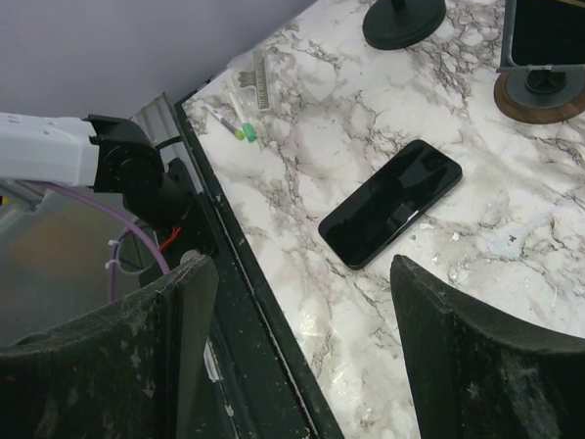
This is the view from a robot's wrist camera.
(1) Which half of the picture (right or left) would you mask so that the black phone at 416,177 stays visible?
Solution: Left.
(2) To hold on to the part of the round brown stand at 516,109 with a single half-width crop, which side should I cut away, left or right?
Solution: Left.
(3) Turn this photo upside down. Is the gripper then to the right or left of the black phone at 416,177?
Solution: Right.
